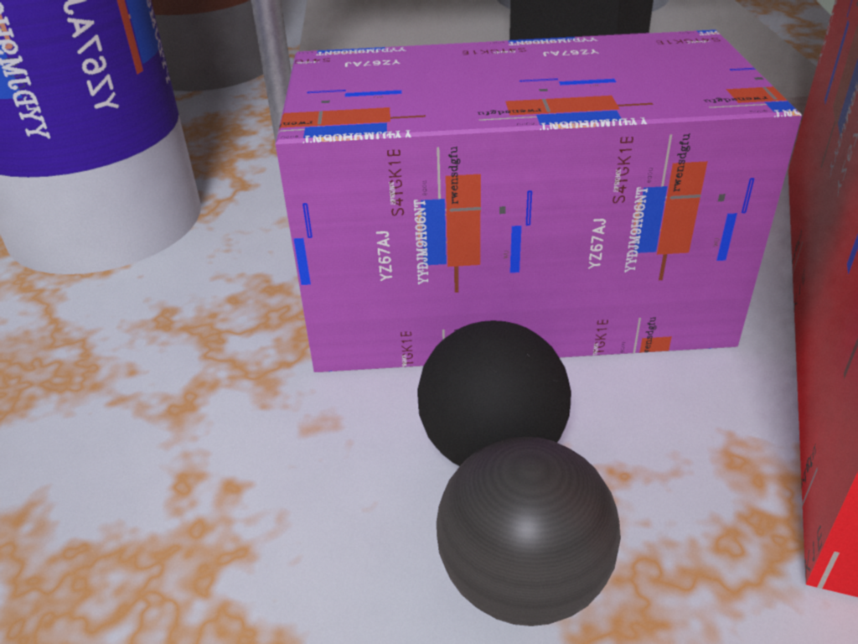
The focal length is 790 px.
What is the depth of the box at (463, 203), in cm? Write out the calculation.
True span: about 13.2 cm
Endpoints: (287, 213), (781, 187)
Span in pixels = sqrt((781 - 287)^2 + (213 - 187)^2) = 495 px
Distance from the camera = focal length * true span / span in pixels = 790 * 13.2 / 495 = 21.1 cm
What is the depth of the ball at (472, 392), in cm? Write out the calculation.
True span: about 3.8 cm
Endpoints: (418, 405), (566, 370)
Span in pixels = sqrt((566 - 418)^2 + (405 - 370)^2) = 152 px
Distance from the camera = focal length * true span / span in pixels = 790 * 3.8 / 152 = 19.8 cm
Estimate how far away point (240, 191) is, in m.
0.34
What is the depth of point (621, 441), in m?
0.22
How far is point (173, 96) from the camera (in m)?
0.29
